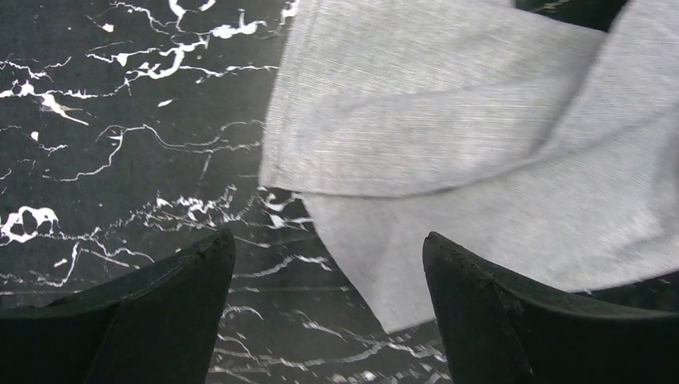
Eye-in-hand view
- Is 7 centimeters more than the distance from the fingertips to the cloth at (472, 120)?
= Nope.
